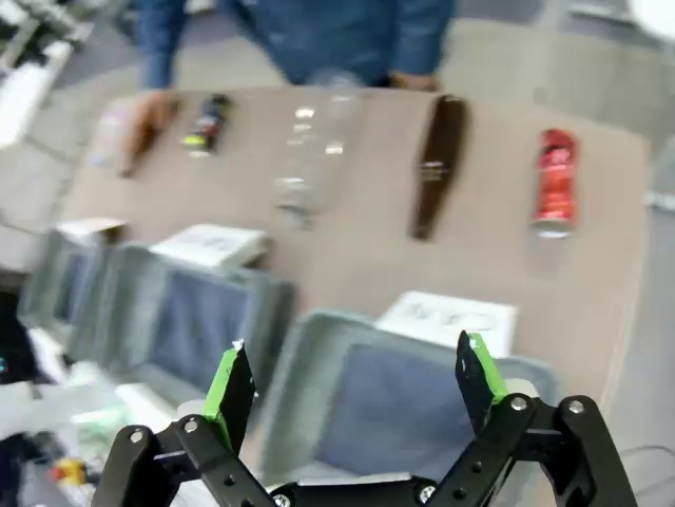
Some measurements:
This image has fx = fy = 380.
What's the difference between how far the surface at (61, 274) is and how far the person at (306, 40) is from the camera (mm)?
Answer: The surface at (61, 274) is 164mm farther back.
What distance separates the surface at (164, 34) from the camera (mm)?
Answer: Approximately 614mm.
Looking at this photo, is the surface at (519, 119) farther from the camera than the surface at (501, 445)? True or false?
Answer: true
Tell me the distance between the camera and the surface at (548, 259). (in mm)
Answer: I'd estimate 420mm.
Would the surface at (56, 137) be more than 1100mm from the camera in this shot? True or false?
Answer: true
the depth at the surface at (154, 220) (mm)?
Answer: It's roughly 671mm from the lens.
